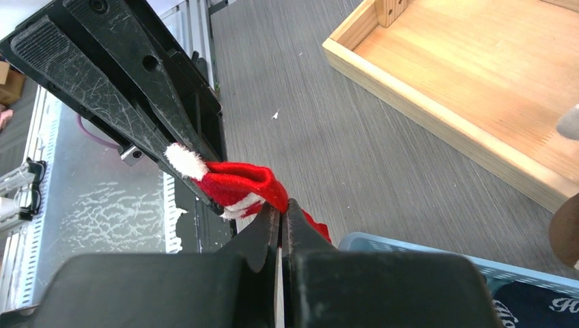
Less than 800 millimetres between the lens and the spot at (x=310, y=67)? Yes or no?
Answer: Yes.
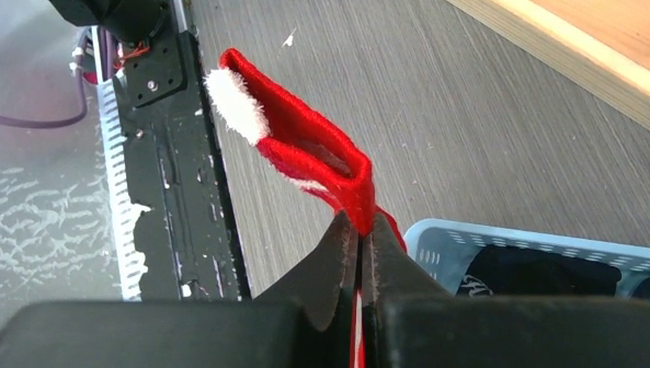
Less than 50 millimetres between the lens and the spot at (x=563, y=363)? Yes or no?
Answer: Yes.
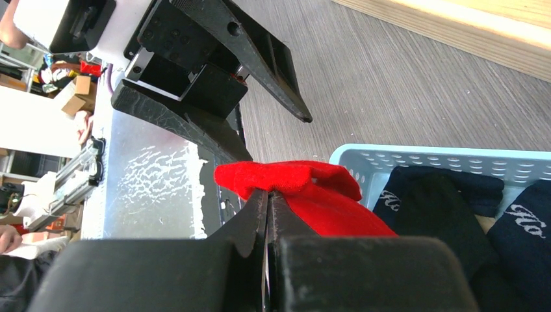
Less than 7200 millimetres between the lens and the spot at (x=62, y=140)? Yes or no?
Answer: Yes.
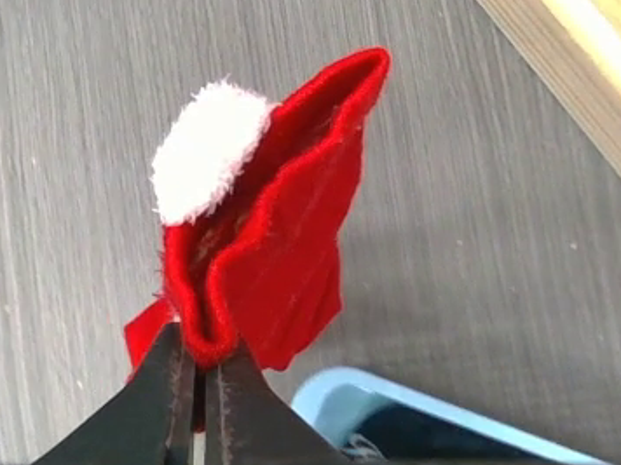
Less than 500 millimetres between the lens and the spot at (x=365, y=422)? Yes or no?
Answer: Yes.
